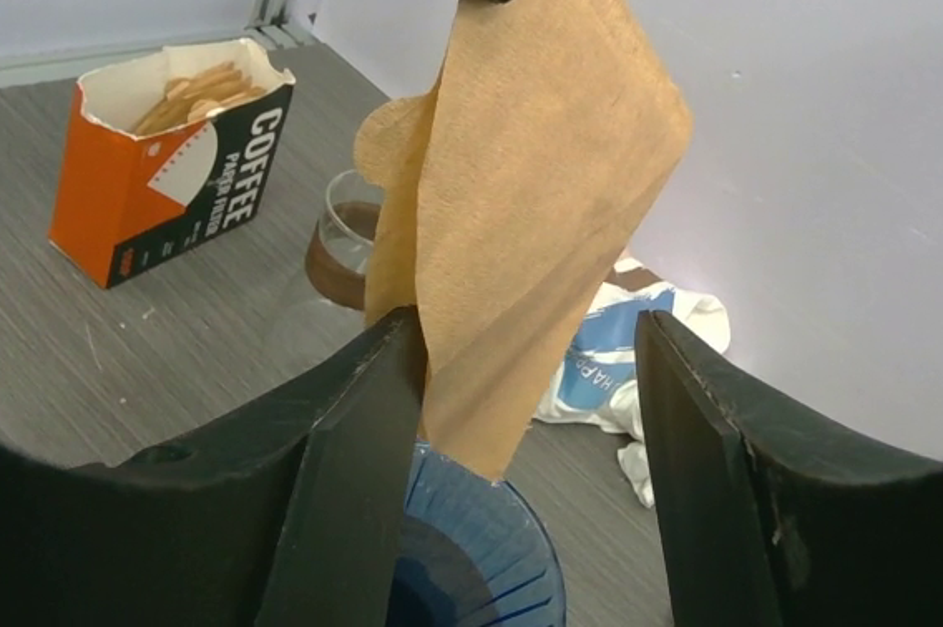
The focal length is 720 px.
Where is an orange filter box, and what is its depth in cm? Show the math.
Pixel: (160, 188)
Edges: (153, 266), (191, 45)
Apparent span = sqrt((191 - 153)^2 + (266 - 45)^2) = 224 px
True span: about 14.9 cm
Distance = focal length * true span / apparent span = 720 * 14.9 / 224 = 47.9 cm
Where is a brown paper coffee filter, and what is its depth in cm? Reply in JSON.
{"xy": [542, 145], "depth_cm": 13.6}
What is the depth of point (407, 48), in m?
0.78
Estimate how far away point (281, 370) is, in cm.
47.7
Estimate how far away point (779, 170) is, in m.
0.62
